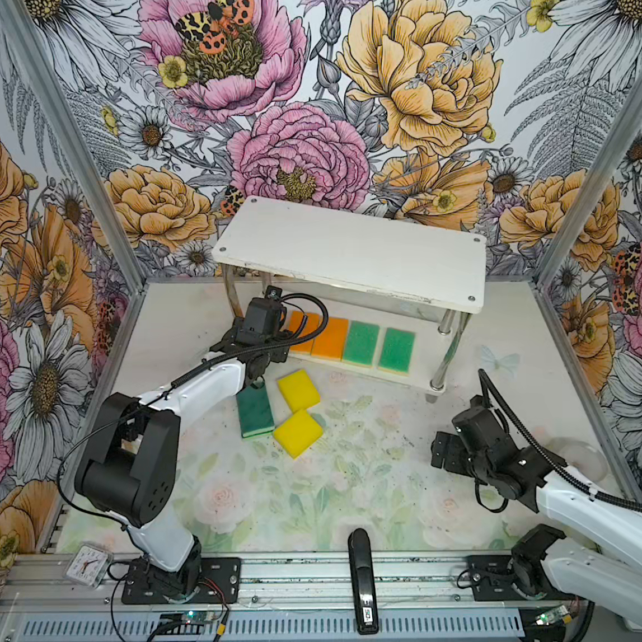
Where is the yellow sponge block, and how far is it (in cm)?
(300, 392), 99.2 cm
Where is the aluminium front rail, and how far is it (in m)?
(423, 597), 0.738 m
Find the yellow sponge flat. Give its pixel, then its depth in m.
(300, 430), 0.934 m
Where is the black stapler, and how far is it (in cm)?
(360, 552), 74.9 cm
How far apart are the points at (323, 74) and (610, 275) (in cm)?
79.8
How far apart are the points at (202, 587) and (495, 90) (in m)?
1.115
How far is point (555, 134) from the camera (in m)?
0.967
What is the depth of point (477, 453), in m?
0.678
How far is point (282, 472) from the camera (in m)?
0.881
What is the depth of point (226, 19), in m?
0.799
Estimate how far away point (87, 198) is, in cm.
102.6
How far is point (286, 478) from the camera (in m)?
0.872
